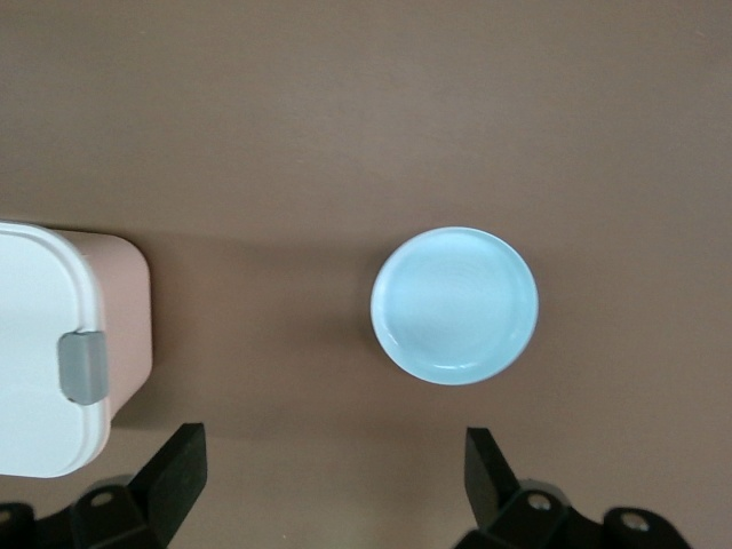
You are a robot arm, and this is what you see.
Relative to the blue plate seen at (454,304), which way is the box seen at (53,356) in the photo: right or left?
left
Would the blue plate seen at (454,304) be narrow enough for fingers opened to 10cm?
No.
